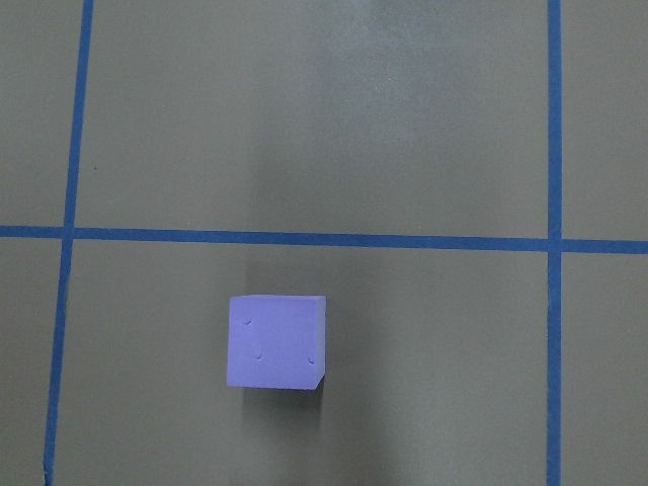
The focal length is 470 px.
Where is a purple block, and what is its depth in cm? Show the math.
Pixel: (275, 346)
Opposite edges: (275, 387), (277, 295)
Size in pixels = sqrt((277 - 275)**2 + (387 - 295)**2) = 92 px
True size ~ 6.2 cm
Distance from the camera = focal length * true size / size in pixels = 470 * 6.2 / 92 = 31.7 cm
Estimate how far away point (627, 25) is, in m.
0.367
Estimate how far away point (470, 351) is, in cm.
36.1
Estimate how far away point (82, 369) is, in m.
0.394
